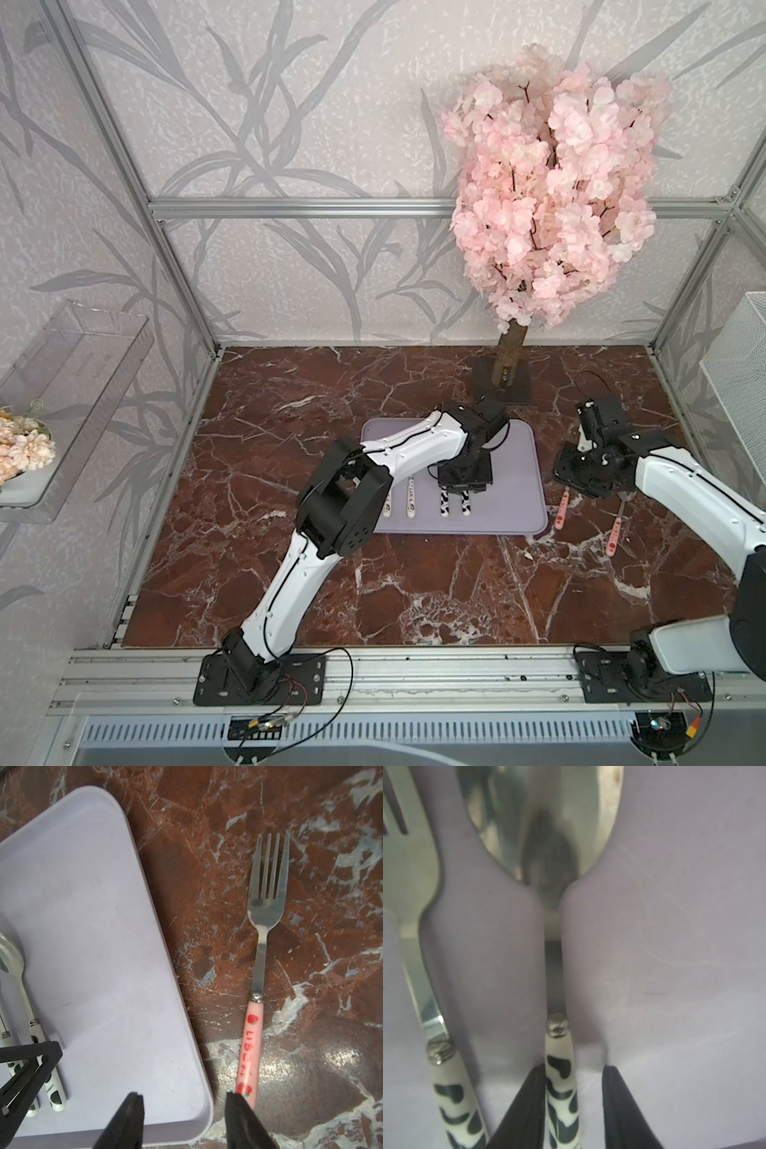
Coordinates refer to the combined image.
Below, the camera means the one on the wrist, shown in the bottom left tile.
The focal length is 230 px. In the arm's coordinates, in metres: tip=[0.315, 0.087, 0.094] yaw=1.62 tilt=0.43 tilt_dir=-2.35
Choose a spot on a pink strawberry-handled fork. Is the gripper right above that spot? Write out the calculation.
Pink strawberry-handled fork: at (267, 907)
Where the gripper would land: (220, 1023)
Gap right in the image ~ 0.030 m
Gap up in the image ~ 0.081 m
Image right, in the arm's axes = (cos(yaw), sin(yaw)) = (cos(1.62), sin(1.62)) = (-0.049, 0.999)
Image up, in the arm's axes = (-sin(yaw), cos(yaw)) = (-0.999, -0.049)
Move = gap right * image right + gap up * image up = 0.030 * (-0.049, 0.999) + 0.081 * (-0.999, -0.049) = (-0.082, 0.026) m
Target = tip + move = (0.315, 0.087) + (-0.082, 0.026) = (0.233, 0.113) m
Distance to move = sqrt((-0.082)**2 + 0.026**2) = 0.086 m
Lined up (within 0.02 m)? 0.086 >= 0.02, so no
